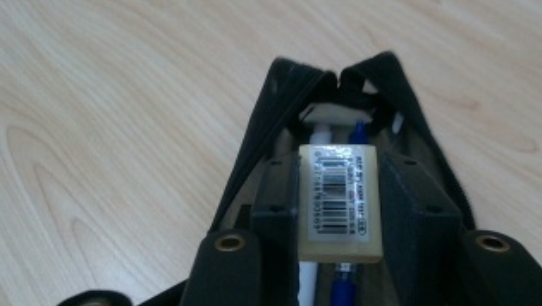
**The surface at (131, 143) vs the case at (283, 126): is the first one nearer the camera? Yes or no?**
No

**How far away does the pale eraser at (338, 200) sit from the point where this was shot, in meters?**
Maybe 0.104 meters.

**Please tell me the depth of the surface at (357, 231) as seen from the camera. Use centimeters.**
The depth is 9.7 centimeters.

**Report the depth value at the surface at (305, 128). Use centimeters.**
22.1 centimeters or so.

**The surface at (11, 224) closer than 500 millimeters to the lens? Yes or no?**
Yes

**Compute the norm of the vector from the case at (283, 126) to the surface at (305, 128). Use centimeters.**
5.9 centimeters or so.

